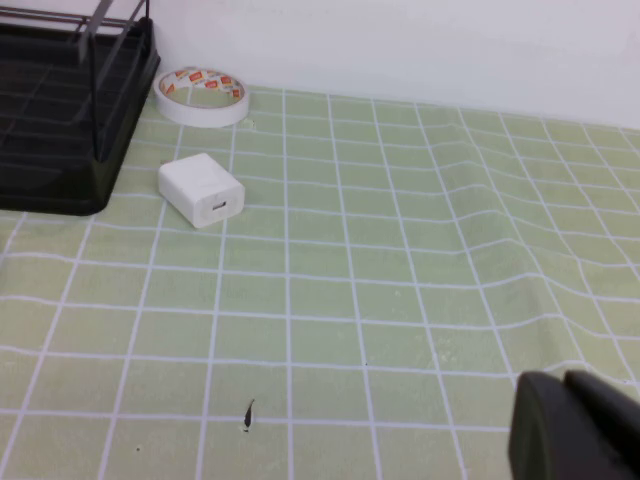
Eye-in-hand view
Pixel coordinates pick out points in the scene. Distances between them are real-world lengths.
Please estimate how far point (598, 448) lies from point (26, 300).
37.4 cm or so.
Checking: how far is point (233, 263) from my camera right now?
Maybe 44.1 cm.
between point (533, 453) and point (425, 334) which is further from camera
Point (425, 334) sits farther back.
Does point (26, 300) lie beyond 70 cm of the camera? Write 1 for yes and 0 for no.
0
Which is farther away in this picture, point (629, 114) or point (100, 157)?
Probably point (629, 114).
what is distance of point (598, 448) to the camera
Close to 8.8 cm.
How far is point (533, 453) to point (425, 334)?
Roughly 31.8 cm.
